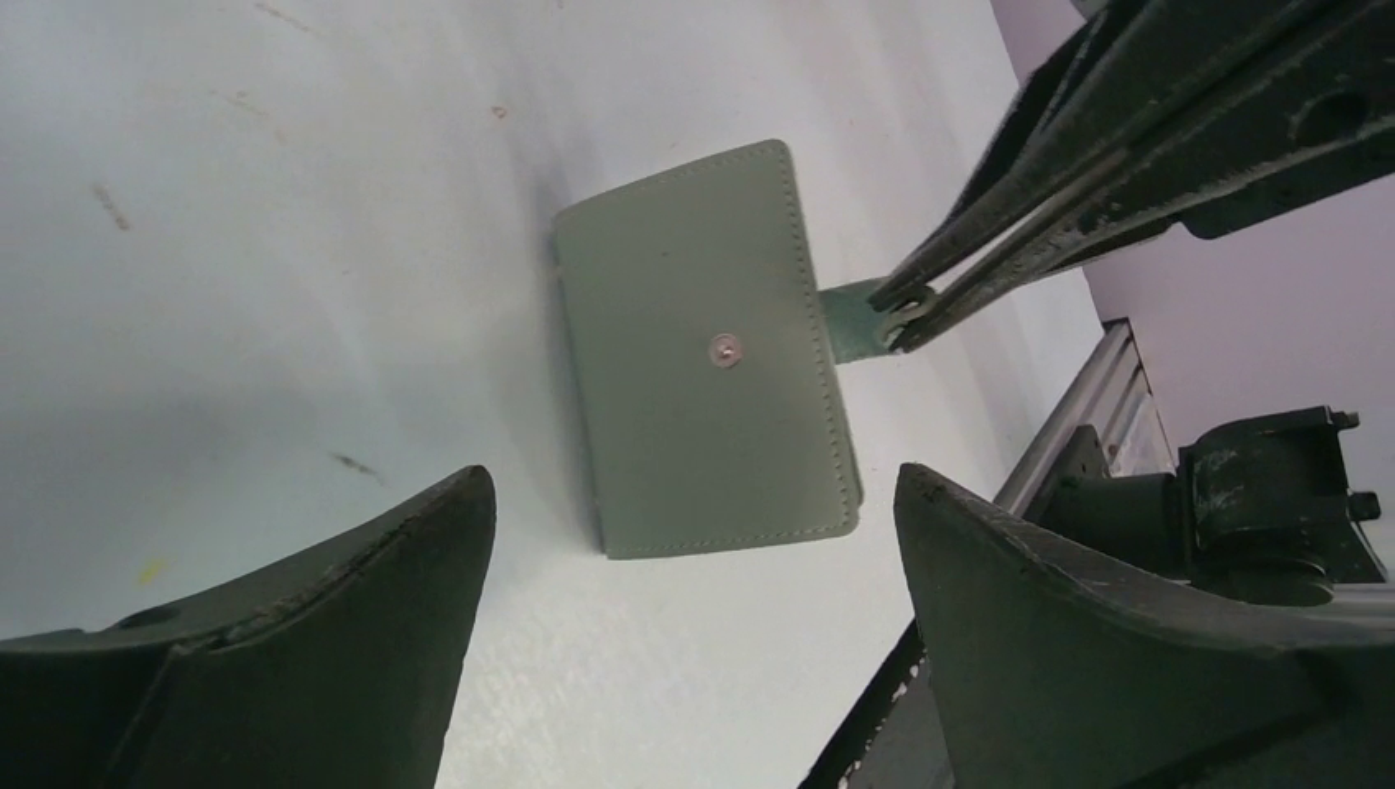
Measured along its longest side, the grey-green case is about 10.3 centimetres.
